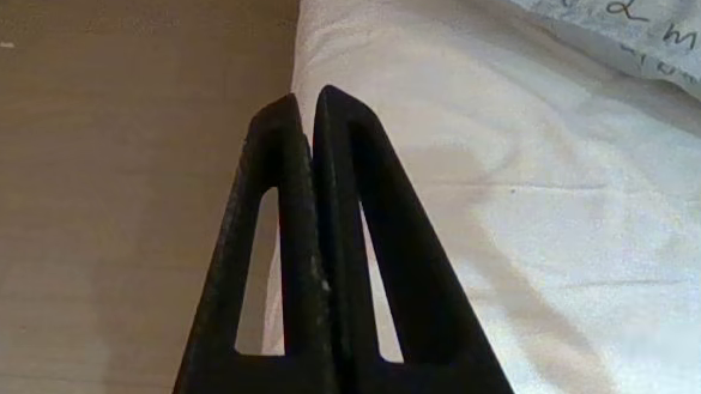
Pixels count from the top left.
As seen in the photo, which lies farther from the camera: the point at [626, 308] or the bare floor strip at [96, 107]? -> the bare floor strip at [96, 107]
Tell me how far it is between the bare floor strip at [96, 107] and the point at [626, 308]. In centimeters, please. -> 106.3 centimeters
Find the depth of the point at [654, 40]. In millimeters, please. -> 560 millimeters
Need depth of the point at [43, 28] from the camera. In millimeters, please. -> 1457 millimeters
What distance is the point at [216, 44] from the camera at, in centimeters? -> 146.1 centimeters
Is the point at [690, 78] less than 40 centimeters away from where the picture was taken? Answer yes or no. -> no
